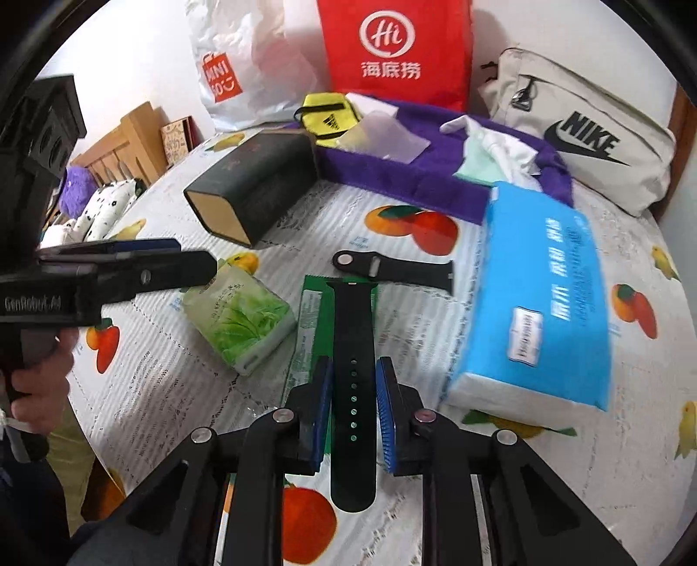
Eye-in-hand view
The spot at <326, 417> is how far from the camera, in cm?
8.9cm
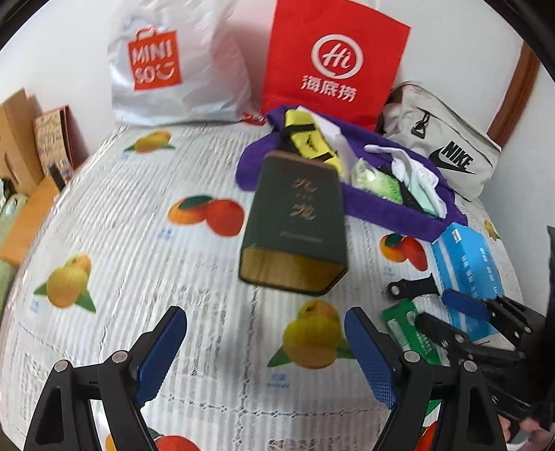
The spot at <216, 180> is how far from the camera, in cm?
27.3cm
